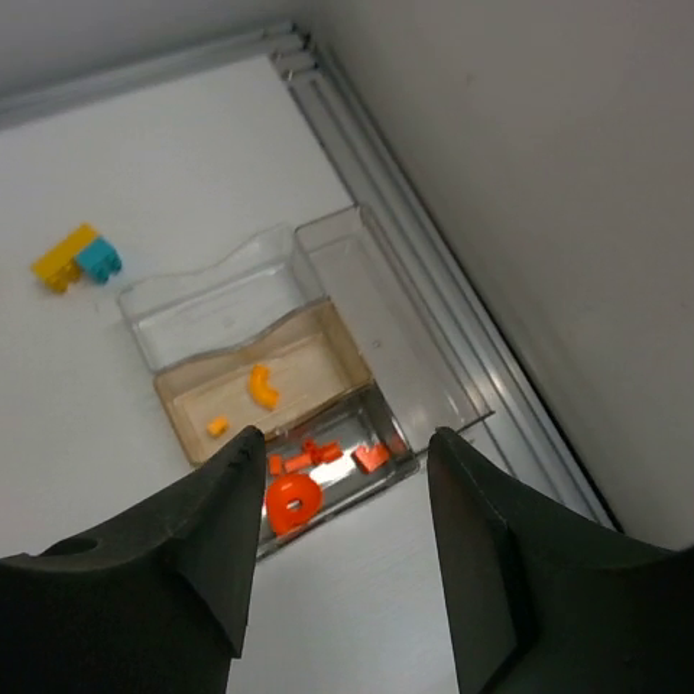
How far are the gripper fingertips from the yellow lego located at (58, 268), in cm?

Roughly 43.5 cm.

